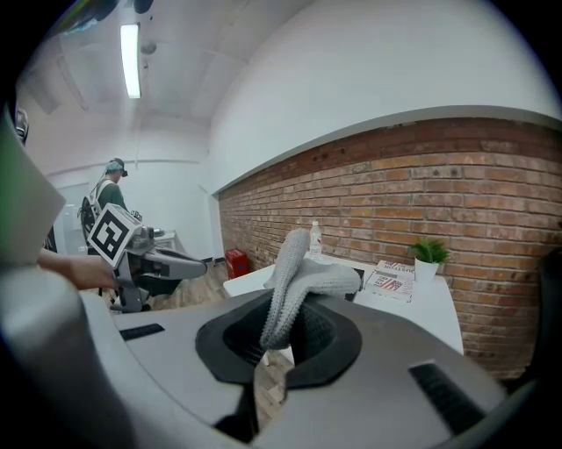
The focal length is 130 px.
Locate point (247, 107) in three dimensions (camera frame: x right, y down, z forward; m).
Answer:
(-0.383, -1.246, 1.124)

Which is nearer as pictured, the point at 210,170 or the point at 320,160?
the point at 320,160

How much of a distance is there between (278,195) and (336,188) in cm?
53.0

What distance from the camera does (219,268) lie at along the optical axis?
232.3 cm

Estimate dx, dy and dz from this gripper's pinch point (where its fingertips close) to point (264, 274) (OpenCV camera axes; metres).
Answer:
(-0.081, 0.197, 0.509)

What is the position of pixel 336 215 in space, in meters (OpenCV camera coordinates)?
(0.318, -0.049, 0.750)

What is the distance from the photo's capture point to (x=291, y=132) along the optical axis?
29.38 inches

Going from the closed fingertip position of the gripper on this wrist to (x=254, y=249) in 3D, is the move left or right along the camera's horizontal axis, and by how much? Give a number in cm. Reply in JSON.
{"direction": "left", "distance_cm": 34.3}

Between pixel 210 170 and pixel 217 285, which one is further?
pixel 210 170

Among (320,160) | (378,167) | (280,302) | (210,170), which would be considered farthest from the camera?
(210,170)

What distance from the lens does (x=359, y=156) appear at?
0.602 meters

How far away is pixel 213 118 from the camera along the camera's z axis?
85.69 inches

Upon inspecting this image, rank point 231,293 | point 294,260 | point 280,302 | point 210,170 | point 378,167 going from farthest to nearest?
point 210,170, point 378,167, point 231,293, point 294,260, point 280,302

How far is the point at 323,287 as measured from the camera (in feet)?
0.271

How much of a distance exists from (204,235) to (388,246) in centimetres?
294.1

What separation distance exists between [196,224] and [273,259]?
2.051m

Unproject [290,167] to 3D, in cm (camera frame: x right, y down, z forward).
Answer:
(5.7, -44.3, 98.8)

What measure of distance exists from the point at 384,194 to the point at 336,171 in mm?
295

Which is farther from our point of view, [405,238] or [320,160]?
[320,160]

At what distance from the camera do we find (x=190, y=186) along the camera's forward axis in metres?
2.291

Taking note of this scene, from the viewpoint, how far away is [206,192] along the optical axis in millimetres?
2498

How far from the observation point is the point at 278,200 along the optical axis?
1.133 metres

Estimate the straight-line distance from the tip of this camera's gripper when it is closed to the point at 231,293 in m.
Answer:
0.466

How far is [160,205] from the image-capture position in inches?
77.16

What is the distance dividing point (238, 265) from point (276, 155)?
4.169 feet

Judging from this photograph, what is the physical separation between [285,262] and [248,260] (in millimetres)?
1751

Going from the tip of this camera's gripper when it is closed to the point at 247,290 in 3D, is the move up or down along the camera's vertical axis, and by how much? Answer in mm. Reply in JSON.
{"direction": "down", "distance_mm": 216}
